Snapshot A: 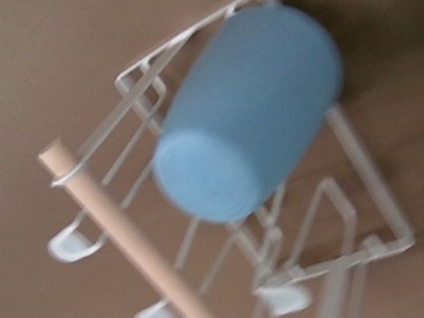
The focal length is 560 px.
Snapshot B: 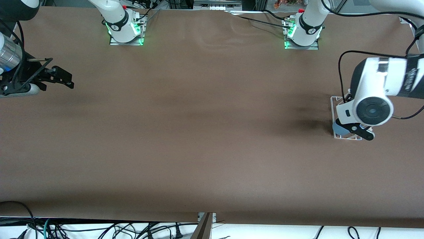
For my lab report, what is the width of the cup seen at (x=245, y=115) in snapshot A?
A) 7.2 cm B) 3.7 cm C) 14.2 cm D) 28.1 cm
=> A) 7.2 cm
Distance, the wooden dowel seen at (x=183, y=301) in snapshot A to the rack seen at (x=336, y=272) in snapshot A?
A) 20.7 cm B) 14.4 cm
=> A) 20.7 cm
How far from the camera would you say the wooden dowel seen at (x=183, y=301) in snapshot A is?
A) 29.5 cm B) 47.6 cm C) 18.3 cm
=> A) 29.5 cm
